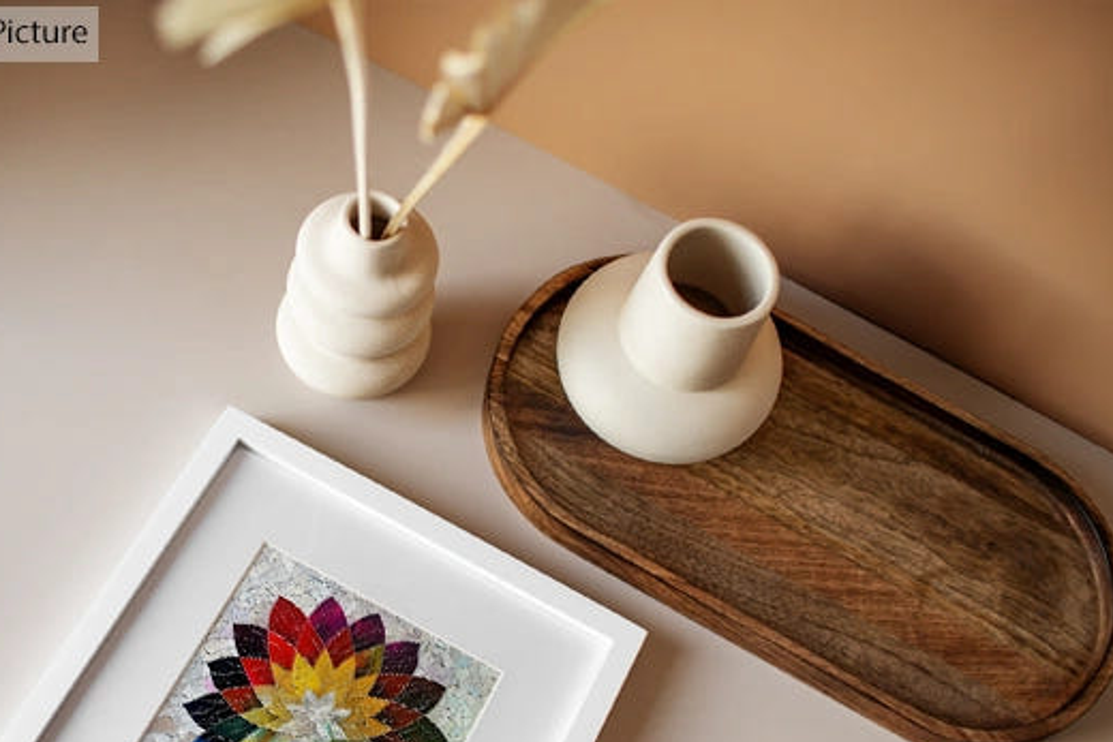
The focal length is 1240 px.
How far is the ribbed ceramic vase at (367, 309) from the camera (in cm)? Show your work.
Edge pixels: (352, 196), (352, 400)
True size ≈ 12.0 cm
Size in pixels = 400 − 196 = 204 px
Depth = focal length × true size ÷ size in pixels = 1240 × 12.0 ÷ 204 = 72.9 cm
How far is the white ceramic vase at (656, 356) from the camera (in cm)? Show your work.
Edge pixels: (692, 219), (690, 465)
True size ≈ 15.2 cm
Size in pixels = √((692 − 690)² + (465 − 219)²) = 246 px
Depth = focal length × true size ÷ size in pixels = 1240 × 15.2 ÷ 246 = 76.6 cm
